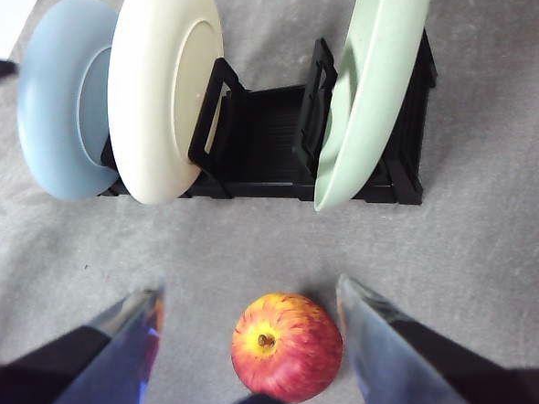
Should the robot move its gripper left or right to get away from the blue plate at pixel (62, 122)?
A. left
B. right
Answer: B
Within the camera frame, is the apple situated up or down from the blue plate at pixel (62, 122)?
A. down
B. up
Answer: A
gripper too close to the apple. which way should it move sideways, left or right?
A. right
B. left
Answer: B
